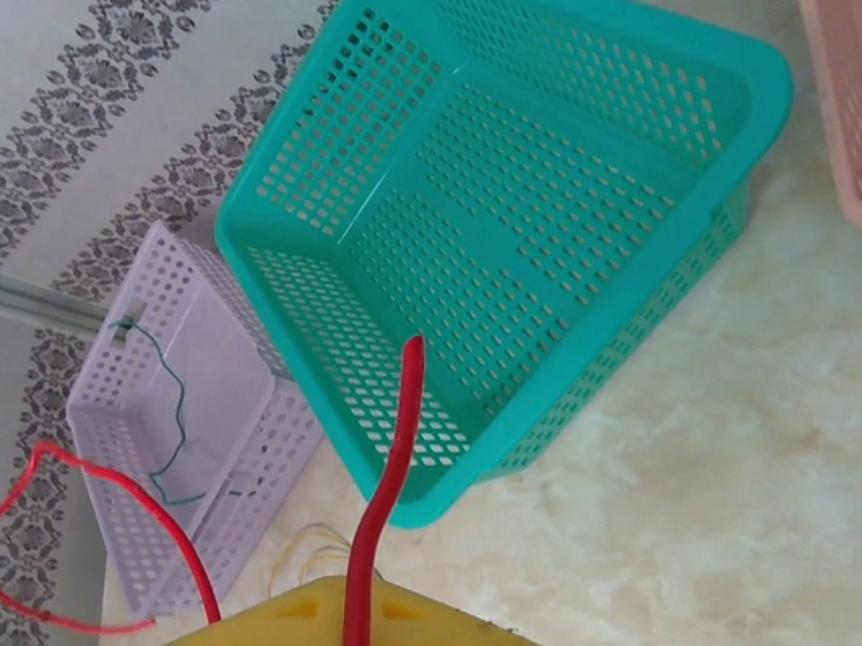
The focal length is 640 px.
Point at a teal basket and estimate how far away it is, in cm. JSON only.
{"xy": [499, 166], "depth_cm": 45.8}
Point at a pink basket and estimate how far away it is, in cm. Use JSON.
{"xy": [844, 81], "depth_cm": 25.8}
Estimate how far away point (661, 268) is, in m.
0.250
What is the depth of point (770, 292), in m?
0.314
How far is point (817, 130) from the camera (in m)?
0.316
